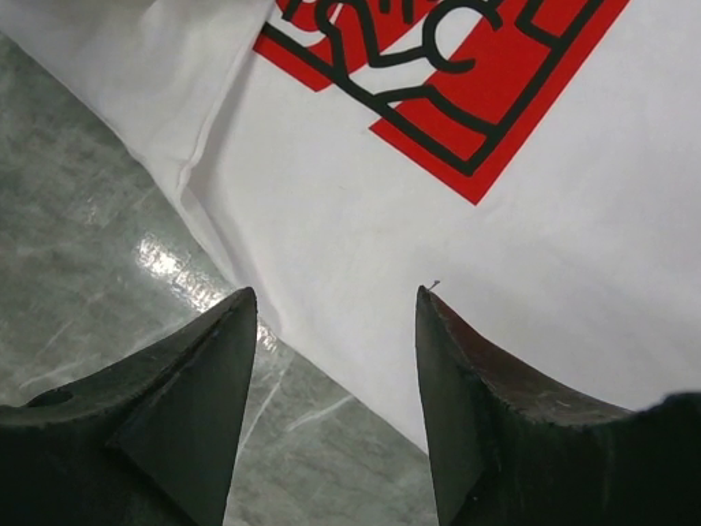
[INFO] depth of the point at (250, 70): 29.0 centimetres
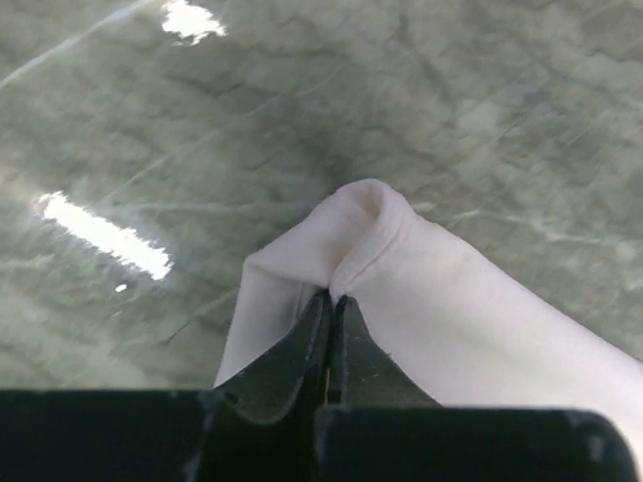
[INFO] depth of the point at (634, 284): 16.7 centimetres
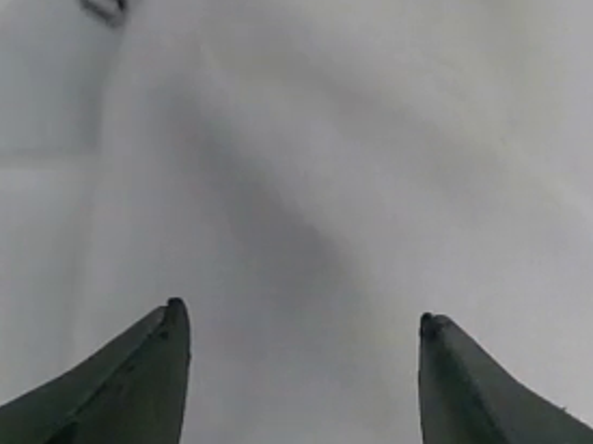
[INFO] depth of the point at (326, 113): 20.9 centimetres
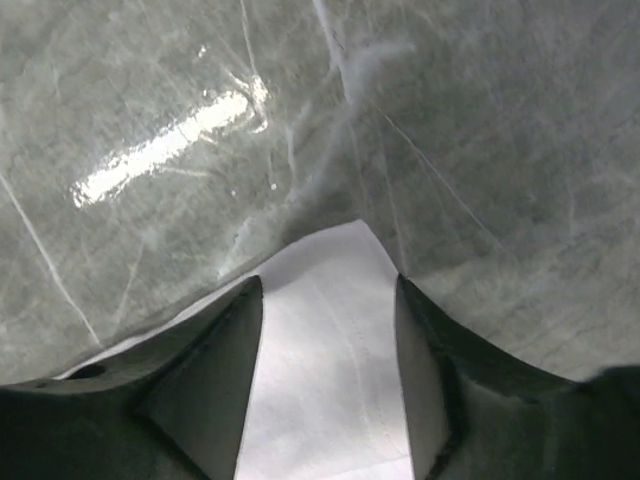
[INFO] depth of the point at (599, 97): 12.5 centimetres
